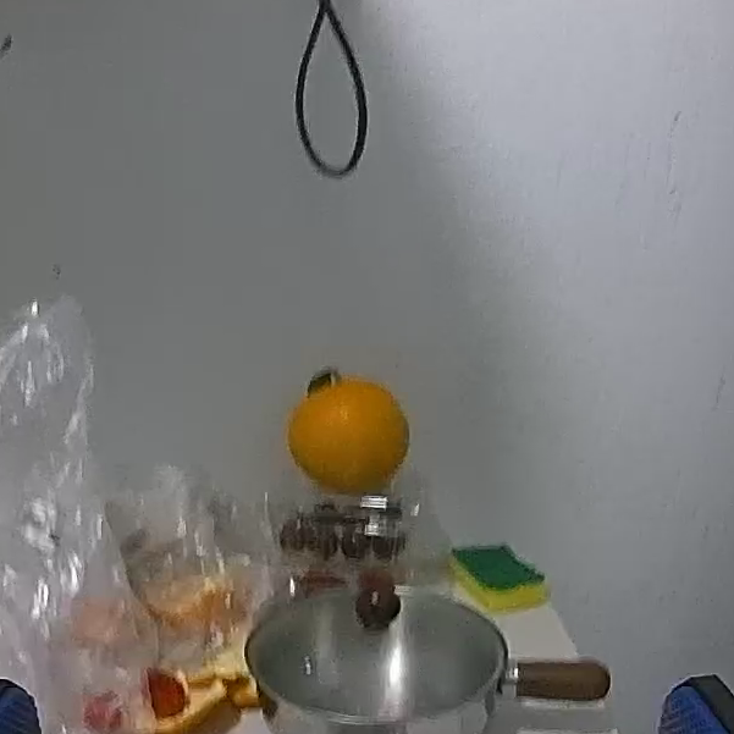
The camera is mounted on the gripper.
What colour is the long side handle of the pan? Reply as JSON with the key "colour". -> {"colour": "brown"}
Can you tell whether the large orange at 348,432 is broader than 9 in? Answer yes or no. -> no
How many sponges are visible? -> One sponge
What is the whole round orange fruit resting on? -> It is resting on a clear plastic container with dark round things inside.
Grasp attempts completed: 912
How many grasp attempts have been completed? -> 912 grasp attempts have been completed.
